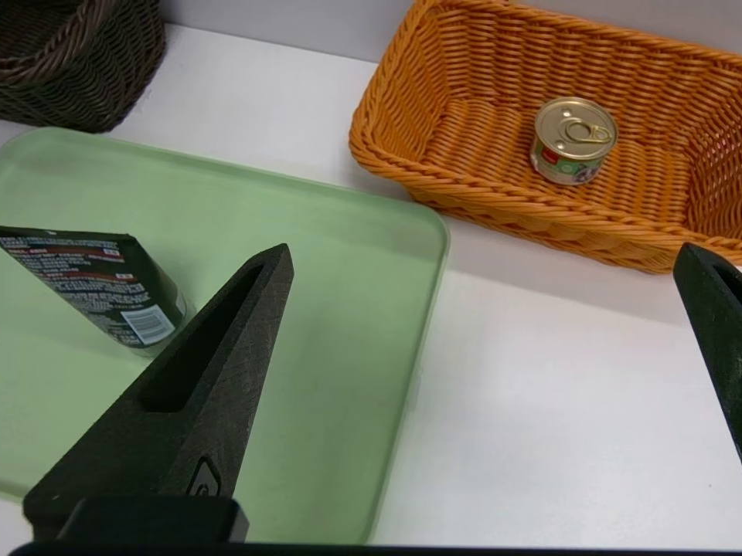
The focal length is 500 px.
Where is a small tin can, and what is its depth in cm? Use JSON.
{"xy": [576, 133], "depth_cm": 40.3}
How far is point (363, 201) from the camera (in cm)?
40.9
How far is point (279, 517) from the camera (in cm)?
30.2
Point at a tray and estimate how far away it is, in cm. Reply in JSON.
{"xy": [37, 371], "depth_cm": 33.7}
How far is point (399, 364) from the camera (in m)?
0.35
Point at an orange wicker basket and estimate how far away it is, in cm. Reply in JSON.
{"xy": [484, 56], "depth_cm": 43.7}
